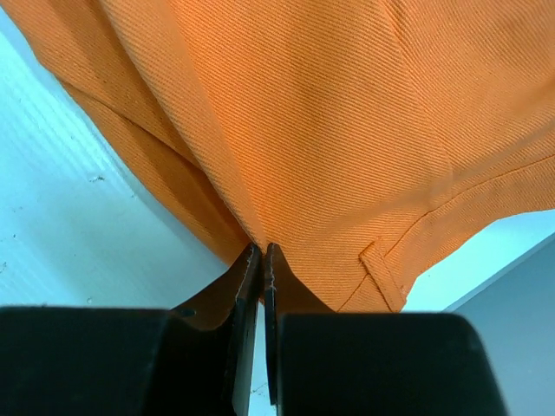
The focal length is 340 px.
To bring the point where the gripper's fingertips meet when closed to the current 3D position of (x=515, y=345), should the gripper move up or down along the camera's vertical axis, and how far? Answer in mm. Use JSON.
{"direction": "down", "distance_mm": 73}

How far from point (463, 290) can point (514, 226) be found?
5.5 cm

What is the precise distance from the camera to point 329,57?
0.147m

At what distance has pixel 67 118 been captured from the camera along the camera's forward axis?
146mm

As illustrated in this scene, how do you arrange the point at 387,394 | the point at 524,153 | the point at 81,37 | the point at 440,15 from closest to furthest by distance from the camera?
the point at 387,394, the point at 81,37, the point at 440,15, the point at 524,153

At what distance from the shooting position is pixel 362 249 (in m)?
0.183

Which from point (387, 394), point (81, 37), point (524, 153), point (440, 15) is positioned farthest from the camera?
point (524, 153)

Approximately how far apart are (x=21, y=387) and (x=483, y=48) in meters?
0.203

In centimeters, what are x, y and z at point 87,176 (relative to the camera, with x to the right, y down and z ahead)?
(-8.7, -1.7, 15.3)

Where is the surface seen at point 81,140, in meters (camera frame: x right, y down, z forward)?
(-0.087, -0.032, 0.149)

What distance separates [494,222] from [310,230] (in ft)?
0.452

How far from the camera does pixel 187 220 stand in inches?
6.19

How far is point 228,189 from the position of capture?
0.138m

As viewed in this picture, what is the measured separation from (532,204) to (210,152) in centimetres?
18.5

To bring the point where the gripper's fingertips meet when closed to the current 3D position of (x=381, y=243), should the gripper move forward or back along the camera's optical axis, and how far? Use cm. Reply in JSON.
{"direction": "forward", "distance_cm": 3.6}

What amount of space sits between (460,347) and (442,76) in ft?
0.532

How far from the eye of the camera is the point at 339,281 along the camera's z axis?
18.3cm

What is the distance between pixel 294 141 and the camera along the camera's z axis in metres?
0.157

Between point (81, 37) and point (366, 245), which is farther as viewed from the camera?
point (366, 245)

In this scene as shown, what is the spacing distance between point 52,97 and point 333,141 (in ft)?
0.405

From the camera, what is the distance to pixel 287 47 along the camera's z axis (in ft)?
0.479

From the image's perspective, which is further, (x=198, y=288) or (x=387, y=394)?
(x=198, y=288)

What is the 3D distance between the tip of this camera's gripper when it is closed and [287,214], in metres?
0.023

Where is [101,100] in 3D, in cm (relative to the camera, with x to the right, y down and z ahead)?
(-7.0, -4.5, 13.4)

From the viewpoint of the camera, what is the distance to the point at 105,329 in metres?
0.033

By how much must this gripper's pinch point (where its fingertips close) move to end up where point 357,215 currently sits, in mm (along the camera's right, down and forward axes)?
(47, -15, 23)

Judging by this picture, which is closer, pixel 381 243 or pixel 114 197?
pixel 114 197
